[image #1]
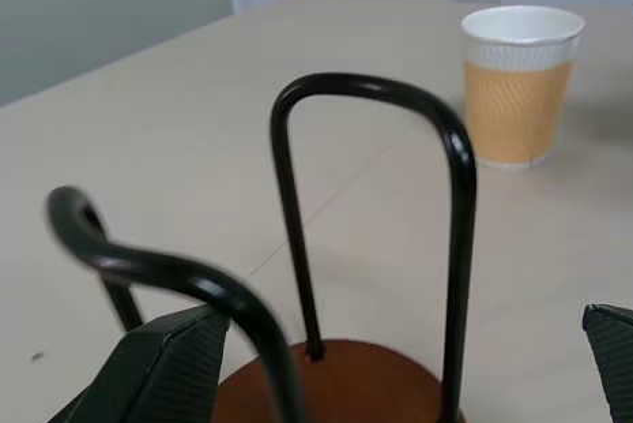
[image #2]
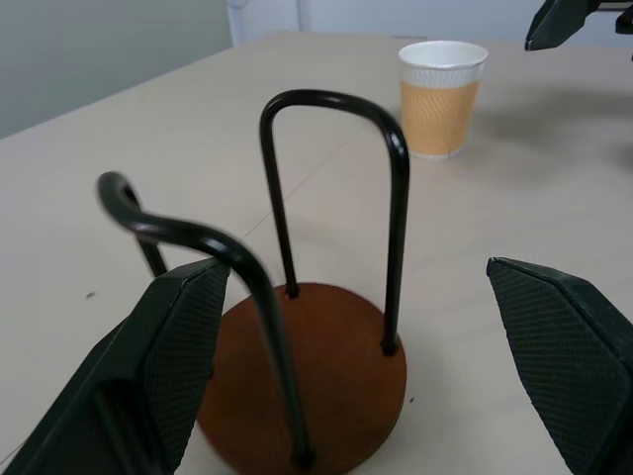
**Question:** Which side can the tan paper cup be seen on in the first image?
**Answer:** right

